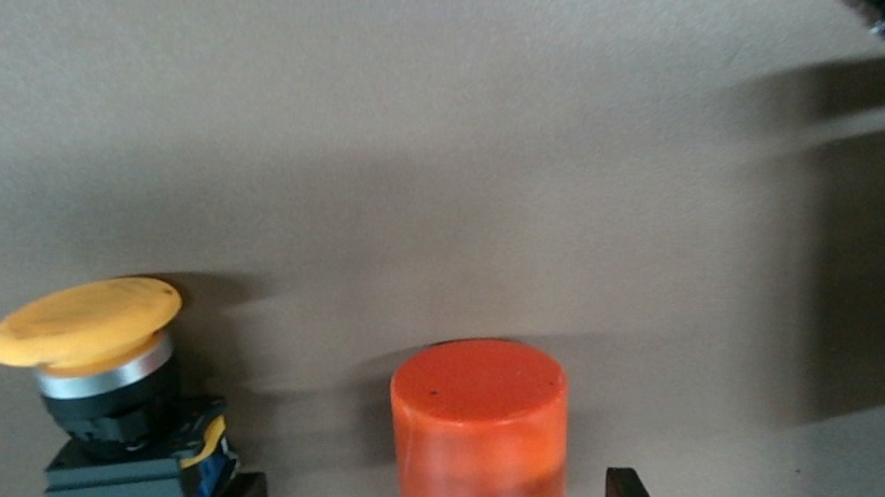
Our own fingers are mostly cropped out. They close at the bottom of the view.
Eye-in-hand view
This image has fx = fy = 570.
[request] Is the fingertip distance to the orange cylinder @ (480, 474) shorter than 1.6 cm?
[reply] nope
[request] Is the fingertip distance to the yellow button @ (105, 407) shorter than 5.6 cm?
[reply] nope
